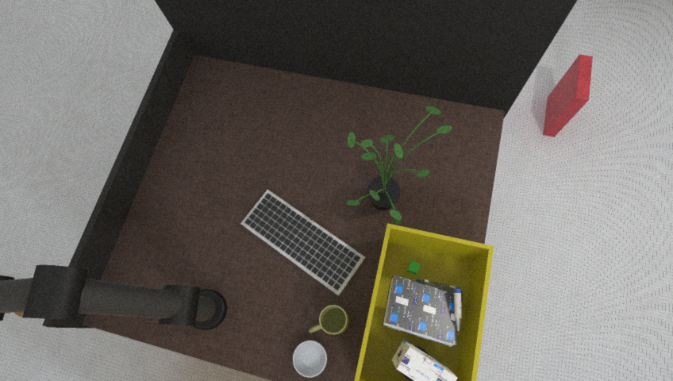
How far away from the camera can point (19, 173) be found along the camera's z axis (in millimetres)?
2175

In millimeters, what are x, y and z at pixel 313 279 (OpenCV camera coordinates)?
(-66, 250, 1198)

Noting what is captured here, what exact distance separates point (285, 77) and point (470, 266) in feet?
2.739

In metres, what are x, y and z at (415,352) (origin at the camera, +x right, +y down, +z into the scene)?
(0.177, 0.364, 0.952)

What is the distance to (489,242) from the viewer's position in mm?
1884

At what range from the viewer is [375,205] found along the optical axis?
1.167m

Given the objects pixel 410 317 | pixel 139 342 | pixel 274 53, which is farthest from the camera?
pixel 139 342

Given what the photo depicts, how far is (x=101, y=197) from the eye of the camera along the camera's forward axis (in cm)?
119.0

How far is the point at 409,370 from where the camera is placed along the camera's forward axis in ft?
3.107

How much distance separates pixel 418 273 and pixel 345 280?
0.204m

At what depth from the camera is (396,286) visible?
3.403ft

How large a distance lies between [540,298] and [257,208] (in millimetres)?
1284

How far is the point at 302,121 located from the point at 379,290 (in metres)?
0.576

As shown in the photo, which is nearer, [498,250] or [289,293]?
[289,293]

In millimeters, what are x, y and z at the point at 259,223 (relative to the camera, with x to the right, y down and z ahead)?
(-224, 97, 1245)

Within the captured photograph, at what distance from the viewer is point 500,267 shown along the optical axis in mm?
1847

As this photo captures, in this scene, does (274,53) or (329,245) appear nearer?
(329,245)

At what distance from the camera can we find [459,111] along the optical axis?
133.0 cm

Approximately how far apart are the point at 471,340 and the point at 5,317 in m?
2.066

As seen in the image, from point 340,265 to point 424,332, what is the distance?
11.91 inches

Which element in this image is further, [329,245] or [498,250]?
[498,250]

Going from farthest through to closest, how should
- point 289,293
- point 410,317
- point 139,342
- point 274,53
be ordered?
point 139,342 > point 274,53 > point 289,293 > point 410,317

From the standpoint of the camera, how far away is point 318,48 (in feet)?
4.135
